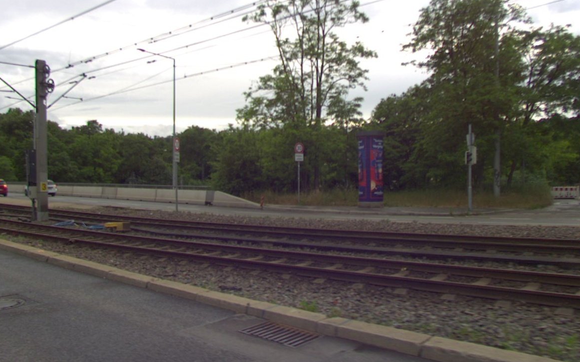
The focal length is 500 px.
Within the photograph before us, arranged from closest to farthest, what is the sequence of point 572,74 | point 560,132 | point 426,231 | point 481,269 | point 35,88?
point 481,269 → point 426,231 → point 35,88 → point 560,132 → point 572,74

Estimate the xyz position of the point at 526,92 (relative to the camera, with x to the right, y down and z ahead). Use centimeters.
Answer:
(1509, -552, 3256)

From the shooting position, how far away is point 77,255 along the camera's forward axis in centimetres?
984

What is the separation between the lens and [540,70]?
34.9 metres

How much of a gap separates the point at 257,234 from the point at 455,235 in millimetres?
5209

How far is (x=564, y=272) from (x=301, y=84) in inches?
1052

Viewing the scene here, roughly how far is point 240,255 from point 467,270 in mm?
4754

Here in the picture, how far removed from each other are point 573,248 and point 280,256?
17.6 feet

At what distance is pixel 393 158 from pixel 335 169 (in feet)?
15.5

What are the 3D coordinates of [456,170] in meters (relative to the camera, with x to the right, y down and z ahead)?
(11.00, -0.71, 33.45)

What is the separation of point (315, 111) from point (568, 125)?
657 inches

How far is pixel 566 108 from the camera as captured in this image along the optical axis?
32123 mm

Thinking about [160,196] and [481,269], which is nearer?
[481,269]

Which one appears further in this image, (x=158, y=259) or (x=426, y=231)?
(x=426, y=231)

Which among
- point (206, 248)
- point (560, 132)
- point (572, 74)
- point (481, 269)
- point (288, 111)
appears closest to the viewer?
point (481, 269)

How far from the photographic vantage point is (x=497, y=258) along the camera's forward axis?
8.61m

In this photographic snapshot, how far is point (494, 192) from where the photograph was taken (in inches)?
1220

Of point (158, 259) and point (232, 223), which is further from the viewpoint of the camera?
point (232, 223)

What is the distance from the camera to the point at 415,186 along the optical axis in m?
36.7

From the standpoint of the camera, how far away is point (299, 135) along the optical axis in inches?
1181

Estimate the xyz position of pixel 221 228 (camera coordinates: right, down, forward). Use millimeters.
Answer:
(-2345, 1562, 16802)

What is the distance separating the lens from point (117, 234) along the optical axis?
14.2 m

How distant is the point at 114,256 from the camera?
405 inches
